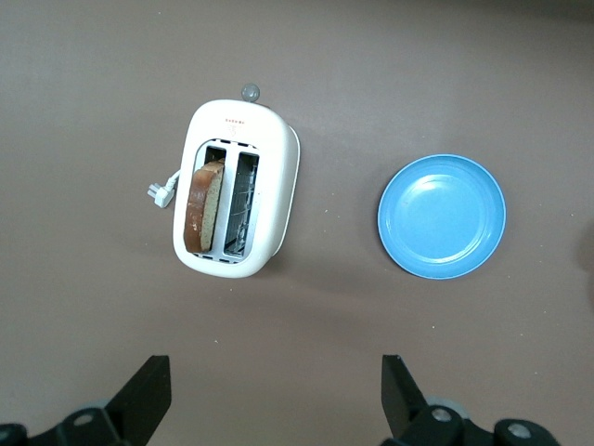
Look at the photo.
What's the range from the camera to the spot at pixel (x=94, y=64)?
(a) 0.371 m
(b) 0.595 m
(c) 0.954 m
b

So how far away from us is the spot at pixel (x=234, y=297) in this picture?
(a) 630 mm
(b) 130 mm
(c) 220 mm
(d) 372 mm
a

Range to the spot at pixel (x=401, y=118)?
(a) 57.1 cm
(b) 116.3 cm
a

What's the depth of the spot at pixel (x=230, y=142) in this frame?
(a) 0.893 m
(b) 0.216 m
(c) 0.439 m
c

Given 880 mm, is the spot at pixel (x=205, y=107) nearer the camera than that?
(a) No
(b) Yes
b

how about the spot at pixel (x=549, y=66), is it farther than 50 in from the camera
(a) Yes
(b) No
b

